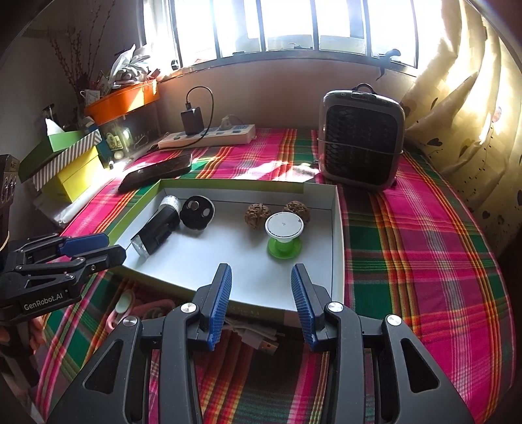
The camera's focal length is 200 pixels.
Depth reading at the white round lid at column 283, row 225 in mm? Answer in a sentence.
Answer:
Along the camera's viewing axis, the white round lid at column 283, row 225 is 175 mm out.
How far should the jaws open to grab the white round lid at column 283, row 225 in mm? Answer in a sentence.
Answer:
The estimated width of the white round lid at column 283, row 225 is 34 mm.
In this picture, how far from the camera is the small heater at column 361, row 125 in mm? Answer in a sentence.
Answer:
The range from the camera to the small heater at column 361, row 125 is 204 mm.
